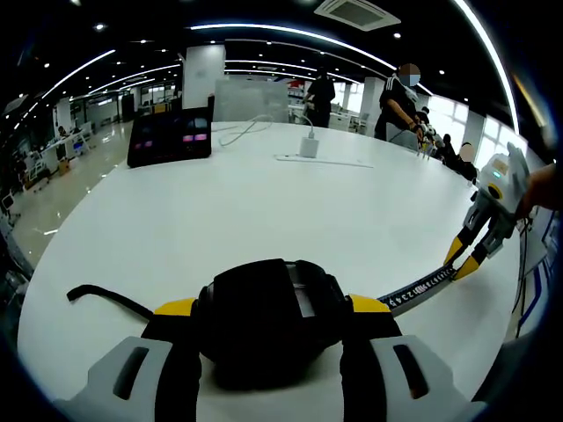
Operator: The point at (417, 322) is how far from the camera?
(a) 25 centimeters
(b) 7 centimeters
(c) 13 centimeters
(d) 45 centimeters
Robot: (c)
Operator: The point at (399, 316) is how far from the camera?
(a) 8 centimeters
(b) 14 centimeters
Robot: (b)
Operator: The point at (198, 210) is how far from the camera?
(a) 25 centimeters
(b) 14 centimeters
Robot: (a)
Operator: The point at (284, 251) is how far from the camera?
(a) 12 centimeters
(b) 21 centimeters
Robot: (b)
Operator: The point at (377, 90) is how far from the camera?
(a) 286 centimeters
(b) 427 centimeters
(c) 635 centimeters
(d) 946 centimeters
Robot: (b)
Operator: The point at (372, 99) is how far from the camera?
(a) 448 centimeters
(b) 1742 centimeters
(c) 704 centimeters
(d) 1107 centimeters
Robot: (a)
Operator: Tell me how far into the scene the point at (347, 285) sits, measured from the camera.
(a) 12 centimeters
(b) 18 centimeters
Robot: (b)
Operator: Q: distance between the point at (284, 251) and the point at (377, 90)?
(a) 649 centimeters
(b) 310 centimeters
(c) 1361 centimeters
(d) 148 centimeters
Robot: (a)
